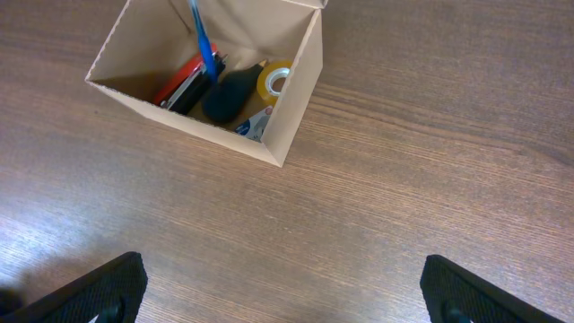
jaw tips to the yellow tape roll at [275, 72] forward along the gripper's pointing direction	28.1 cm
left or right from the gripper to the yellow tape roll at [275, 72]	left
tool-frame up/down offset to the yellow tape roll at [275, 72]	2.4 cm up
